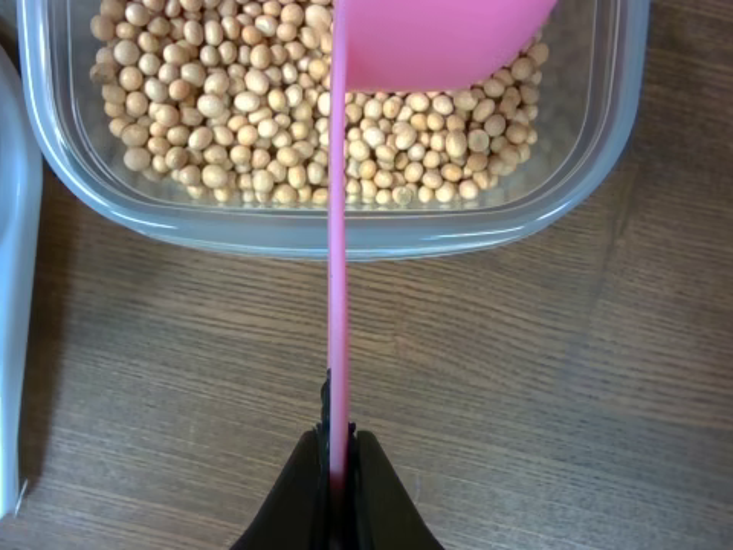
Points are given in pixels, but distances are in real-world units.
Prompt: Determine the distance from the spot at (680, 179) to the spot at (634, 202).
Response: 2.0 centimetres.

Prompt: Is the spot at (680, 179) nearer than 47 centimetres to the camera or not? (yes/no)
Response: Yes.

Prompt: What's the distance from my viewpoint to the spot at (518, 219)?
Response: 16.6 centimetres.

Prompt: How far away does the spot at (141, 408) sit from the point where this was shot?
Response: 21.0 centimetres.

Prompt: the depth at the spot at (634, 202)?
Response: 20.5 centimetres.

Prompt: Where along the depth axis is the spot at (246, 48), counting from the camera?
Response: 17.2 centimetres.

